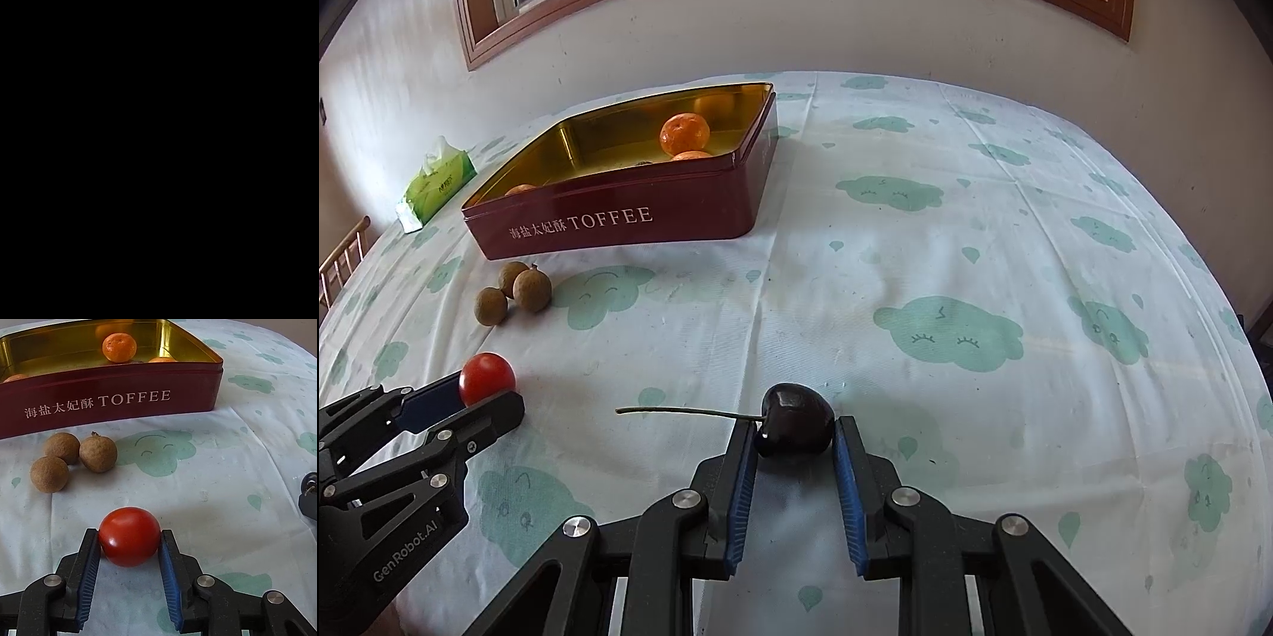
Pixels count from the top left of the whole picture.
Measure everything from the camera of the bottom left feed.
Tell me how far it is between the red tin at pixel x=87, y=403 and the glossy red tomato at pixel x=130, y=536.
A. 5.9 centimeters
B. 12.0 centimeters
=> B
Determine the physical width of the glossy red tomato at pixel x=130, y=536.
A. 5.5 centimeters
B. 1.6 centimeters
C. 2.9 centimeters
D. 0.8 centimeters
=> C
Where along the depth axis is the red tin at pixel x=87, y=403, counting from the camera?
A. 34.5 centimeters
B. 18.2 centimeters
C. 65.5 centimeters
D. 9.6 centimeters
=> B
